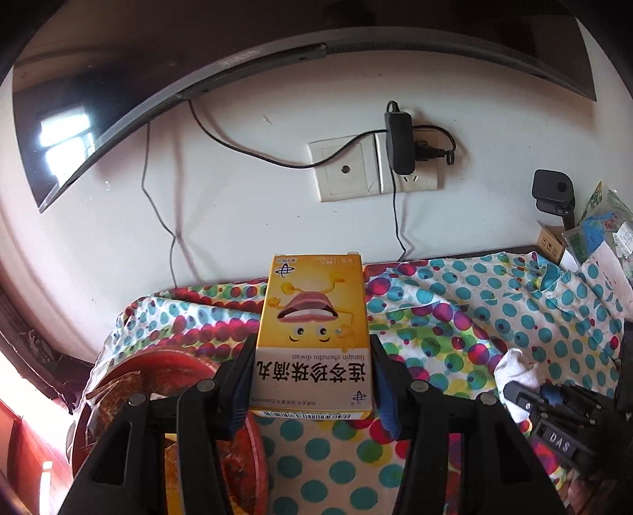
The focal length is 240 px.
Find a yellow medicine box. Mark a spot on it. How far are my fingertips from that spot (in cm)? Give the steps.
Where the fingertips would meet: pixel (312, 336), depth ≈ 13.1 cm
Yellow medicine box: pixel (315, 336), depth ≈ 10.2 cm
Forward = object depth - fingertip depth = 10.2 - 13.1 = -2.9 cm
Right of the fingertips ≈ 0.1 cm
Down from the fingertips ≈ -0.8 cm
Total distance = sqrt(forward^2 + right^2 + down^2) = sqrt((-2.9)^2 + 0.1^2 + (-0.8)^2) = 3.0 cm
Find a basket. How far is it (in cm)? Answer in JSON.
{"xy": [118, 380], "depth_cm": 23.5}
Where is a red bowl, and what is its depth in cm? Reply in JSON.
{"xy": [233, 448], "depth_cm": 19.8}
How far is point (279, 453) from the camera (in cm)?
19.1
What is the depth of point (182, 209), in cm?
34.2
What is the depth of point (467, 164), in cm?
27.0
